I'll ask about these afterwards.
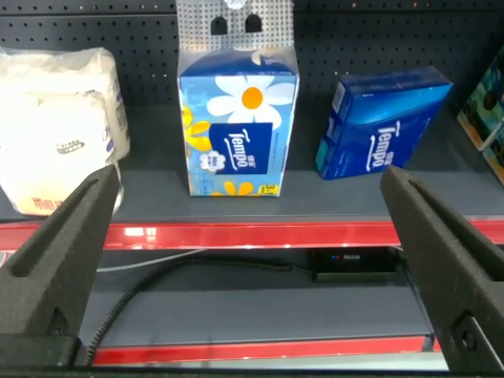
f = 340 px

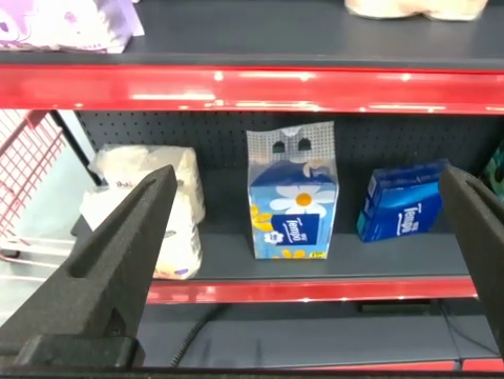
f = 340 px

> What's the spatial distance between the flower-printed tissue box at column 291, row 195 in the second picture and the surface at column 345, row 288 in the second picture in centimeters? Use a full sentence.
The flower-printed tissue box at column 291, row 195 in the second picture and the surface at column 345, row 288 in the second picture are 22.8 centimetres apart.
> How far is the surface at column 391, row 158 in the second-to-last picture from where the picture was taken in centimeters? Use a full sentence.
The distance from the camera to the surface at column 391, row 158 in the second-to-last picture is 55.5 centimetres.
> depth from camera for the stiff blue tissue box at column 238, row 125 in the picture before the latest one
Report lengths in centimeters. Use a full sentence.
Looking through the camera, the stiff blue tissue box at column 238, row 125 in the picture before the latest one is about 42.2 centimetres away.
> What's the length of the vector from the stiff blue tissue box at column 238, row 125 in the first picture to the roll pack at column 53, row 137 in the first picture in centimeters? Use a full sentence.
A string stretched from the stiff blue tissue box at column 238, row 125 in the first picture to the roll pack at column 53, row 137 in the first picture would measure 21.7 centimetres.
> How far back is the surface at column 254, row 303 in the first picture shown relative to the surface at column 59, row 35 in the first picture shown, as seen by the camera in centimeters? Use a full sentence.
The difference in camera distance, the surface at column 254, row 303 in the first picture shown minus the surface at column 59, row 35 in the first picture shown, is 26.5 centimetres.
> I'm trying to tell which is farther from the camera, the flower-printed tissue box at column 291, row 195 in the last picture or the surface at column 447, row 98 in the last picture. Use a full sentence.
Looking at the flower-printed tissue box at column 291, row 195 in the last picture and the surface at column 447, row 98 in the last picture, the one further back is the flower-printed tissue box at column 291, row 195 in the last picture.
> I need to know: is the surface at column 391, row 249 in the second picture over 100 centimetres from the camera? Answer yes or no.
No.
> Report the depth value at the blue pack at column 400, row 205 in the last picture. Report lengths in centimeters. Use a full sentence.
The blue pack at column 400, row 205 in the last picture is at a depth of 58.1 centimetres.
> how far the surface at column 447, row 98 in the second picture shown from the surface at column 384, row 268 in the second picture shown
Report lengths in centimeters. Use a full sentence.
In the real scene, the surface at column 447, row 98 in the second picture shown and the surface at column 384, row 268 in the second picture shown are separated by 39.9 centimetres, point to point.
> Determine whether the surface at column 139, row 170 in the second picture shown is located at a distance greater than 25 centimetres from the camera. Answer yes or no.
Yes.
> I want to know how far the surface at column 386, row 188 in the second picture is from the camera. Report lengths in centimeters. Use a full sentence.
From where the picture was taken, the surface at column 386, row 188 in the second picture is about 55.3 centimetres away.
